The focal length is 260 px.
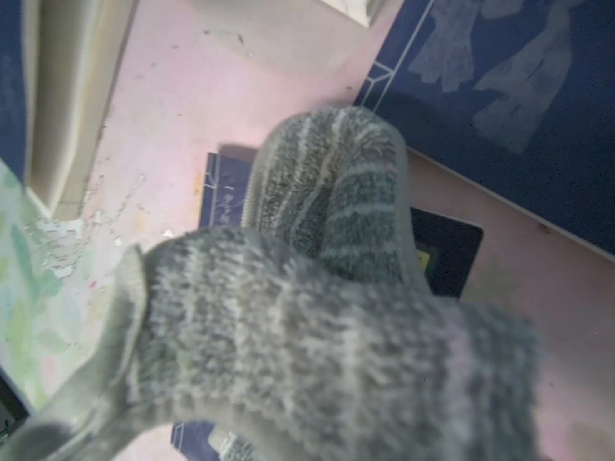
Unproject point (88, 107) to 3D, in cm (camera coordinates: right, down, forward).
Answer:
(-13.8, -7.2, 16.2)

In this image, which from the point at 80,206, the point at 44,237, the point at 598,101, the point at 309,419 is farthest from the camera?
the point at 44,237

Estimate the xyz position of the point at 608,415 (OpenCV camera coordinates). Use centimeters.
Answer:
(11.5, 6.6, 10.0)

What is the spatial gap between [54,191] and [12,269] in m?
0.133

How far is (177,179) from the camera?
0.513ft

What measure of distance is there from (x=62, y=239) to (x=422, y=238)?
10.29 inches

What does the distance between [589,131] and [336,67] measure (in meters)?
0.095

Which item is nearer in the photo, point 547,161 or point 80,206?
point 547,161

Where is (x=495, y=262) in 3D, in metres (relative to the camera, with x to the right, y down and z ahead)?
(0.077, 0.012, 0.107)

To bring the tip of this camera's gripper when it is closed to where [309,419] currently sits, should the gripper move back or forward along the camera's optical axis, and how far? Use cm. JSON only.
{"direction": "back", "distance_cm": 4.1}

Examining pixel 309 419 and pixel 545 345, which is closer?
pixel 309 419

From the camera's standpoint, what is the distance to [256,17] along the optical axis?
128mm

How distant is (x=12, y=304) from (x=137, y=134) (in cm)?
22.9

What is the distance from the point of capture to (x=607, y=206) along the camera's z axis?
9.2 centimetres

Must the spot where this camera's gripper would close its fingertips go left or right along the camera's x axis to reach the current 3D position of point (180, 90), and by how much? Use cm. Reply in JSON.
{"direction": "left", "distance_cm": 7.2}

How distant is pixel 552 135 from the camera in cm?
9.4

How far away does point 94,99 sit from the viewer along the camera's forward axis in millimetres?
162

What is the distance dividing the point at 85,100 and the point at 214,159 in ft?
0.316

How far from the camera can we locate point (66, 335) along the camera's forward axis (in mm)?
217

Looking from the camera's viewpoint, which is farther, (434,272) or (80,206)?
(80,206)

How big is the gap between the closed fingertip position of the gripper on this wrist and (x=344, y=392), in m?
0.047

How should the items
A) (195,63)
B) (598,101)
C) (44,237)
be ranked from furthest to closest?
(44,237), (195,63), (598,101)

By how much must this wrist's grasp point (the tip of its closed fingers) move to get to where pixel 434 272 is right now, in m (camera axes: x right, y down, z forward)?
(0.056, -0.035, 0.019)

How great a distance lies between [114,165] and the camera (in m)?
0.173

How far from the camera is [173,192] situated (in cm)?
15.8

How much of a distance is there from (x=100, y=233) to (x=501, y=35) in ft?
0.815

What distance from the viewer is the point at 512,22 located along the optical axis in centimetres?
9.4
